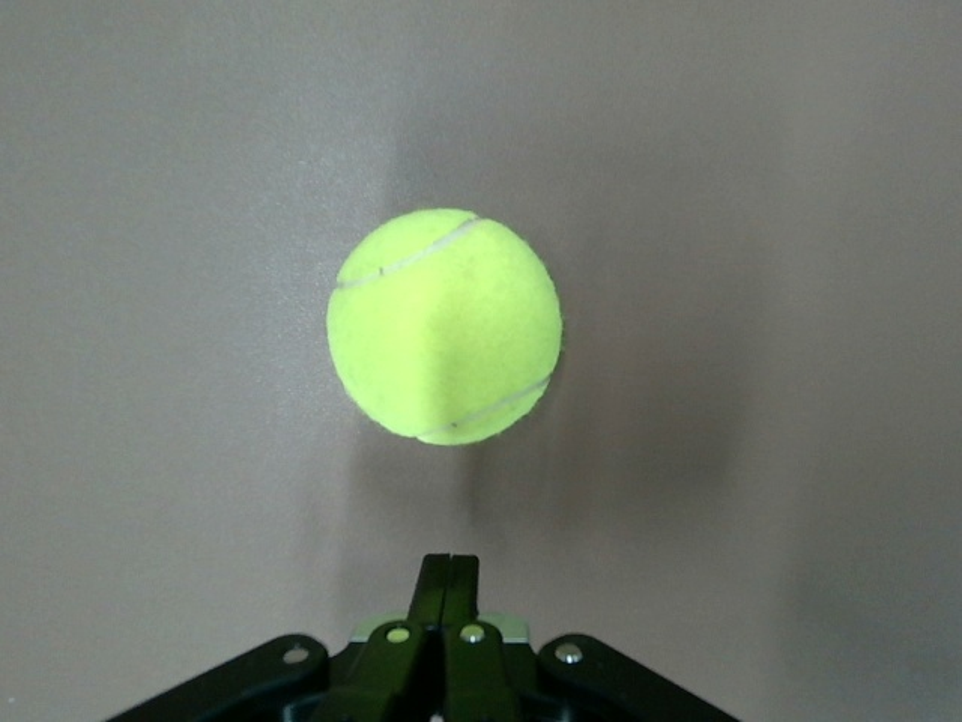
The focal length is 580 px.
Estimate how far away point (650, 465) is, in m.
0.204
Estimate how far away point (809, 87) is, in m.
0.195
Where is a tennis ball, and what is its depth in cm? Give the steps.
Pixel: (445, 312)
Edges: (336, 290), (555, 363)
Size in the image = √((555 − 336)² + (363 − 290)²) = 231 px
Actual size ≈ 6.9 cm
Distance from the camera = focal length × actual size ÷ size in the image = 580 × 6.9 ÷ 231 = 17.3 cm
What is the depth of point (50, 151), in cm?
18.4
